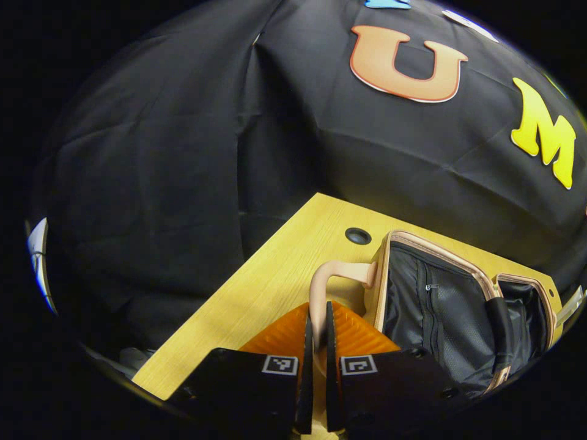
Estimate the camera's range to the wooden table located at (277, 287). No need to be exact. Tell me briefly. 0.21 metres, roughly.
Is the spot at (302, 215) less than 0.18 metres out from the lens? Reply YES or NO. NO
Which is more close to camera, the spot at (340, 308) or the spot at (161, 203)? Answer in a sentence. The spot at (340, 308) sits closer.
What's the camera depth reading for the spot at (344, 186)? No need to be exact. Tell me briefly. Around 0.44 metres.
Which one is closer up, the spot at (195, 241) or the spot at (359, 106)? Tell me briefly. The spot at (359, 106), I think.
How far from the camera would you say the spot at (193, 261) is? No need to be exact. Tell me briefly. Depth: 0.47 metres.
